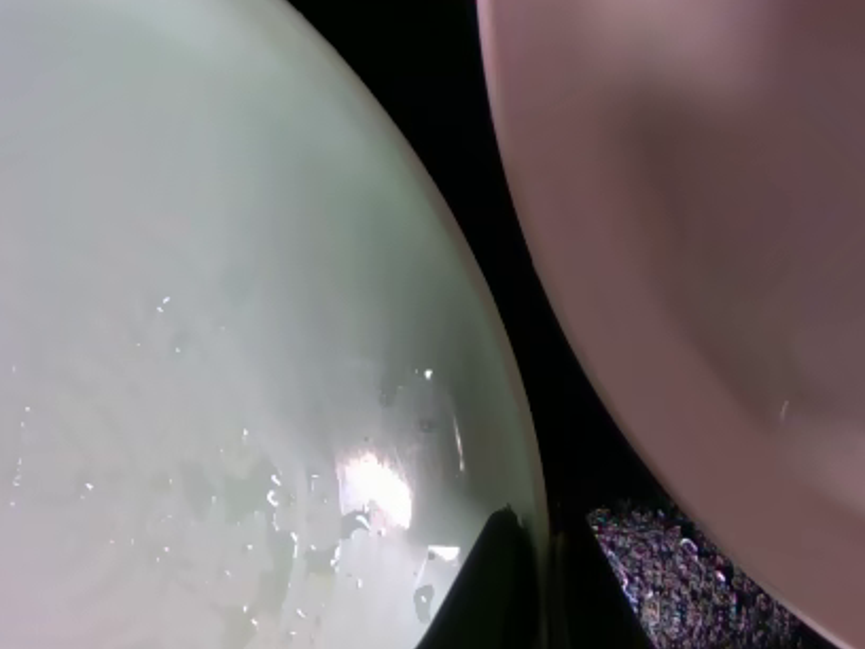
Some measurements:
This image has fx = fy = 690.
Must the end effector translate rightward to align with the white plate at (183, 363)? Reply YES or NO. NO.
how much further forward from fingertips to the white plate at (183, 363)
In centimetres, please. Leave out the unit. 2.3
